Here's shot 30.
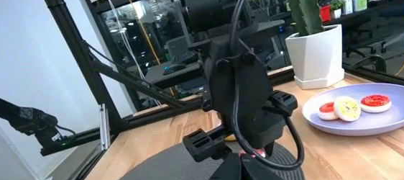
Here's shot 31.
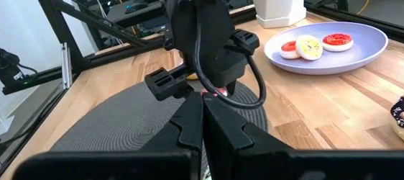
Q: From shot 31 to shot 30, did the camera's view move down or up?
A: up
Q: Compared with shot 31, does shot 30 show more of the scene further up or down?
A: up
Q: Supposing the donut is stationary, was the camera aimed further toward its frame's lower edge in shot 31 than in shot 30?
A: yes
